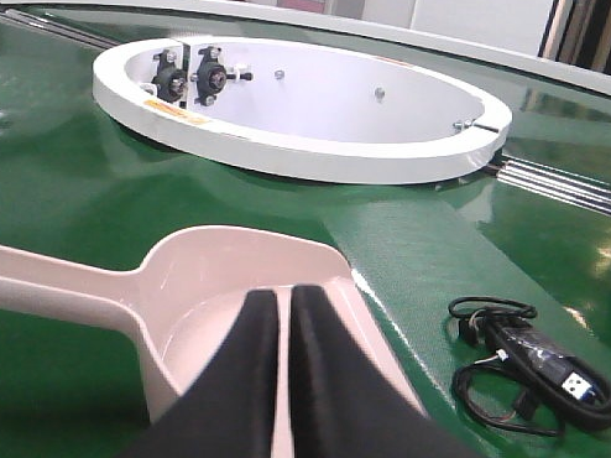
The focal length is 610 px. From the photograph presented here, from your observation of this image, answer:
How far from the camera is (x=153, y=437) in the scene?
0.073m

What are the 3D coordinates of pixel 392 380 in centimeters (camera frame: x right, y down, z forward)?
(5.2, 9.0, 37.8)

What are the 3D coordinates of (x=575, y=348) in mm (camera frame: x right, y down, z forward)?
(189, 83, 446)

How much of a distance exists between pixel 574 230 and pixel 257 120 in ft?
2.200

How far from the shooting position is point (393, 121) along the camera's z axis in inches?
44.45

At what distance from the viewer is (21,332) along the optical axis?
14.04 inches

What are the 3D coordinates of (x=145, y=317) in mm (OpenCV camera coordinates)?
(-84, 46, 321)

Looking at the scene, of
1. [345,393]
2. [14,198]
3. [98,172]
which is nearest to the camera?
[345,393]

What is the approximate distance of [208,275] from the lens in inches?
16.00

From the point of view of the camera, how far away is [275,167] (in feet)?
2.040

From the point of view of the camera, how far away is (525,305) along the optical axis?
0.470 metres

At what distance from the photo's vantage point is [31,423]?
0.997 ft

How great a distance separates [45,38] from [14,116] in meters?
0.444

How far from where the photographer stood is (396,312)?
44.9cm

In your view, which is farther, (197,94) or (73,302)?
(197,94)

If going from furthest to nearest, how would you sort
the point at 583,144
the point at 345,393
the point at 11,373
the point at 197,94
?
the point at 197,94, the point at 583,144, the point at 11,373, the point at 345,393

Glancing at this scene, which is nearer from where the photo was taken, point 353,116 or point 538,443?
point 538,443

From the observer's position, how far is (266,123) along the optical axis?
116.4 cm

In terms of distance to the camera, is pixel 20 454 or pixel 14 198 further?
pixel 14 198

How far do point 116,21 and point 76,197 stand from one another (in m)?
0.924

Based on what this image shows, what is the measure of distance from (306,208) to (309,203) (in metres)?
0.011

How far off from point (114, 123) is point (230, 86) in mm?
439

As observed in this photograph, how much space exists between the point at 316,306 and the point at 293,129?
3.549ft
